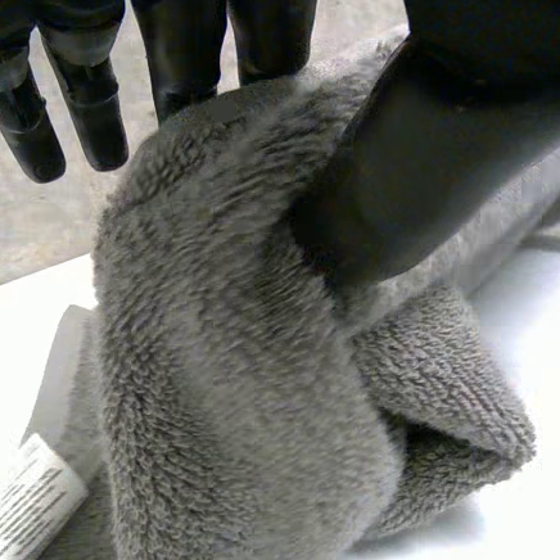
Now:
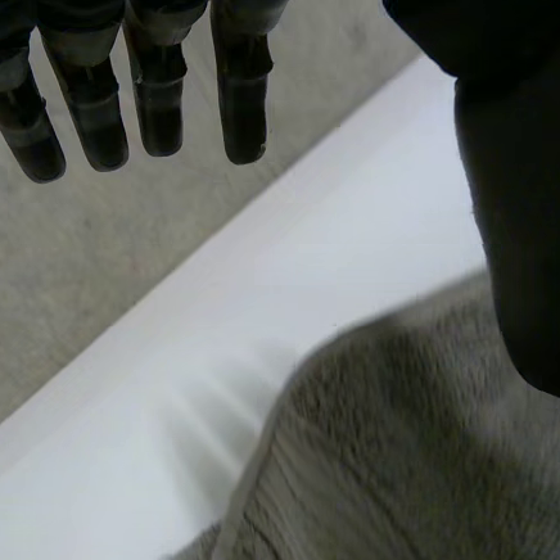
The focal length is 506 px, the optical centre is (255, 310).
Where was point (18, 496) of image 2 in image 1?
out of view
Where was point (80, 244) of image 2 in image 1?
out of view
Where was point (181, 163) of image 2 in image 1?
[39, 198]
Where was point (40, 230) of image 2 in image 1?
out of view
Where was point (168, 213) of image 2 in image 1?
[11, 236]
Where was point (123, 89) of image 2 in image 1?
hidden
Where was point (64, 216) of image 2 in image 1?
out of view
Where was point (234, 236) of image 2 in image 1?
[60, 276]
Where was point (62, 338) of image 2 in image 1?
out of view
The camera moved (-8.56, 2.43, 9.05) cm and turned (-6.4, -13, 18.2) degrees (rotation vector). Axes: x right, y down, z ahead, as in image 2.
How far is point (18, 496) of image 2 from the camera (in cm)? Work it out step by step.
Match in image 1: out of view, so can't triangulate
Estimated depth ≈ 38.9 cm
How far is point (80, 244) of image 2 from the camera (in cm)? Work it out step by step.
Match in image 1: out of view, so can't triangulate
Estimated depth ≈ 55.6 cm
